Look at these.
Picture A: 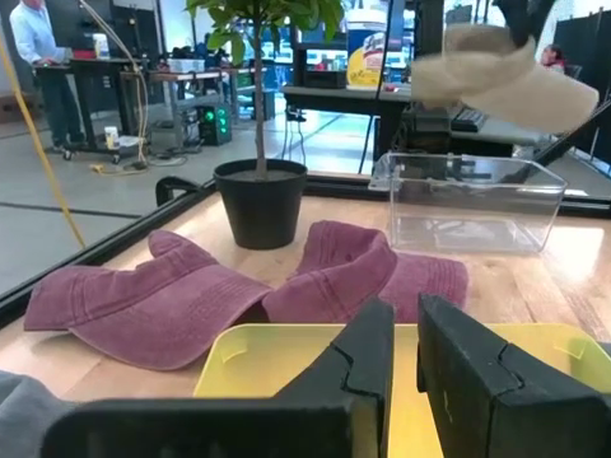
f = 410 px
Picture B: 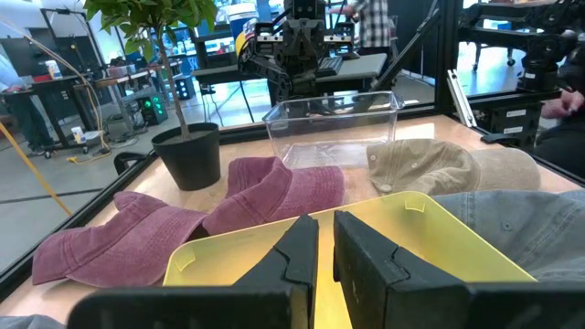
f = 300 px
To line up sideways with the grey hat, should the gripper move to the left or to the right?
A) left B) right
B) right
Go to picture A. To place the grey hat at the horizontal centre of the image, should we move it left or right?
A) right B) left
A) right
